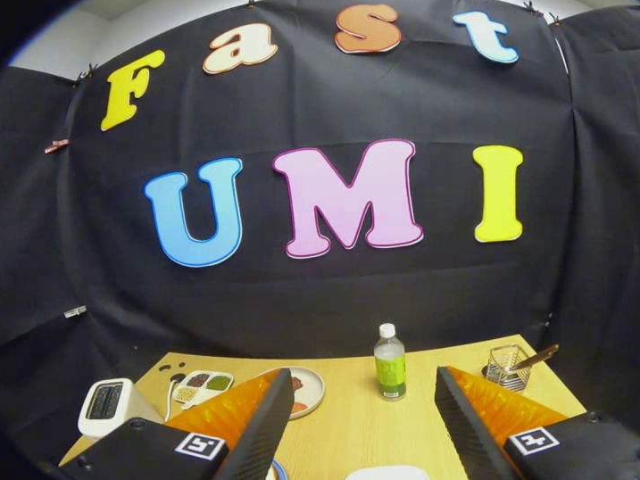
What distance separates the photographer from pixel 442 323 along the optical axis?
0.778 meters

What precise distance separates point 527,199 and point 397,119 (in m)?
0.458

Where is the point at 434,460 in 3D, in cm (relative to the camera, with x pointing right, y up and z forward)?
(17.7, -43.9, 33.5)

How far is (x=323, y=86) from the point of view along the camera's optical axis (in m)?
0.715

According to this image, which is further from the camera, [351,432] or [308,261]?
[308,261]

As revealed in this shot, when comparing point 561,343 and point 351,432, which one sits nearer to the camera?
point 351,432

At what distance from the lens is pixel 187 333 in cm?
90.1

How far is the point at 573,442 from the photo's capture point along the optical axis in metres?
0.038

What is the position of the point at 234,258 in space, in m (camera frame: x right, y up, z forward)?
(-0.247, -0.056, 0.814)

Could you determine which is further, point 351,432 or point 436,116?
point 436,116

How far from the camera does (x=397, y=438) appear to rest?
1.374 ft

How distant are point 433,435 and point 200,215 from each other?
851mm

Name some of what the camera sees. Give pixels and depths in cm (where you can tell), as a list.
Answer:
- wooden table (359,426): 47.6 cm
- white toaster (105,405)
- sectioned white tray (203,387): 64.7 cm

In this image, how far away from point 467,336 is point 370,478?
610 millimetres

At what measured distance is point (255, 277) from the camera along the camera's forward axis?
81.5cm

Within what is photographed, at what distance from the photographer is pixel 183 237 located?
32.40 inches

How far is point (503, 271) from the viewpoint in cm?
73.5

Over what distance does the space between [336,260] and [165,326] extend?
2.264 ft
